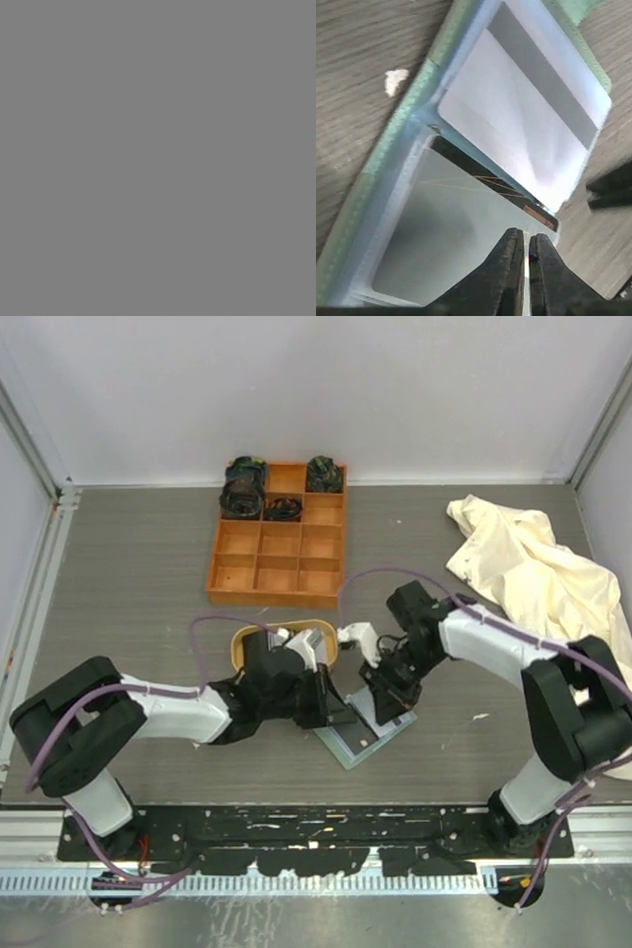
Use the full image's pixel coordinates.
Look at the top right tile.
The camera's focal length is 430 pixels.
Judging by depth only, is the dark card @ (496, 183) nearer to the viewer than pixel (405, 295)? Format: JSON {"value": false}
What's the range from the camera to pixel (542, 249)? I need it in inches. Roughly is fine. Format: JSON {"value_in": 5}
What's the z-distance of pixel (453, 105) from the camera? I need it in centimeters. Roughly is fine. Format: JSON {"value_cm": 15}
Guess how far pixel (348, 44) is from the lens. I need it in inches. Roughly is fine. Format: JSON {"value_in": 5}
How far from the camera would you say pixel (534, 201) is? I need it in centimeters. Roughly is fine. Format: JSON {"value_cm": 18}
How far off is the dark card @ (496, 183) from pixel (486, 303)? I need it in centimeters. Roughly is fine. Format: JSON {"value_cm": 9}
